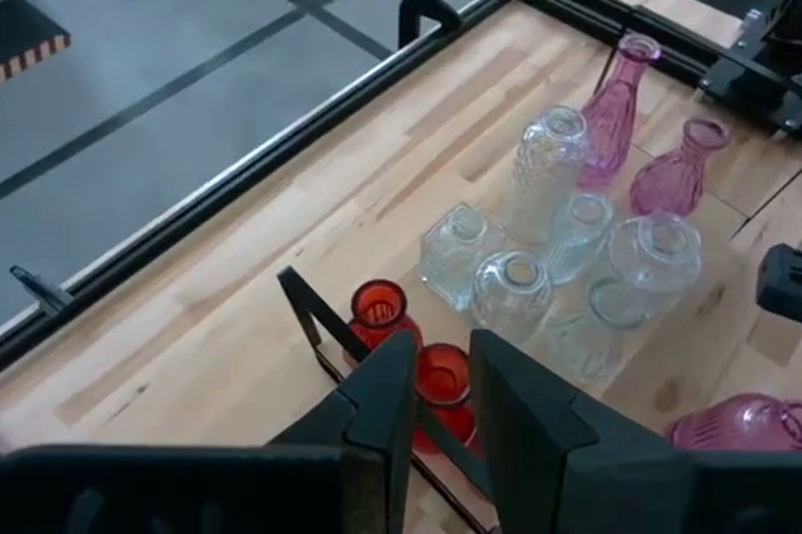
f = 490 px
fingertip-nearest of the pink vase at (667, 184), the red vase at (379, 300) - The red vase.
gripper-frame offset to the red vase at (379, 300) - 2.8 cm to the left, then 7.8 cm down, then 20.3 cm forward.
